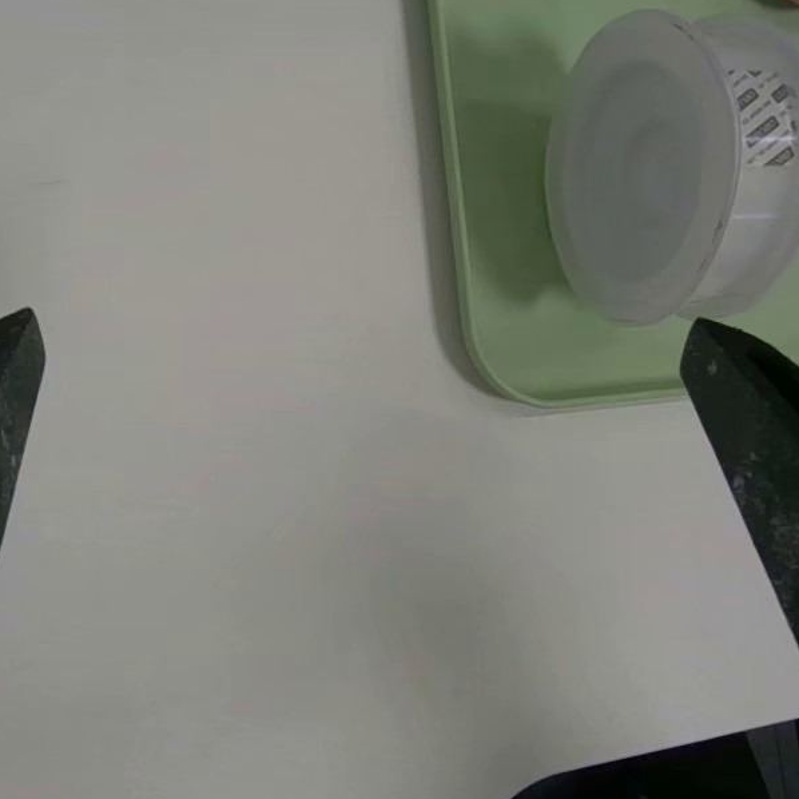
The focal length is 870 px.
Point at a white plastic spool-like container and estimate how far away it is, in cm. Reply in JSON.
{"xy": [690, 130], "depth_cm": 26.5}
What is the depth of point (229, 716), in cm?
29.9
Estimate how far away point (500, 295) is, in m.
0.338
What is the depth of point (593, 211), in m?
0.318
